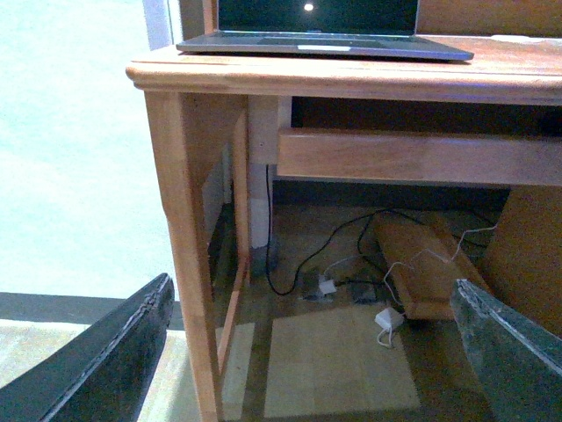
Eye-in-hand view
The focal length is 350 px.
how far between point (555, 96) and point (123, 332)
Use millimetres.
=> 383
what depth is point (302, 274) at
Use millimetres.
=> 1246
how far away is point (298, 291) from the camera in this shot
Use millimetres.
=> 1175
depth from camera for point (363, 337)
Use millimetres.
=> 1031
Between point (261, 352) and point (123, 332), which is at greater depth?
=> point (261, 352)
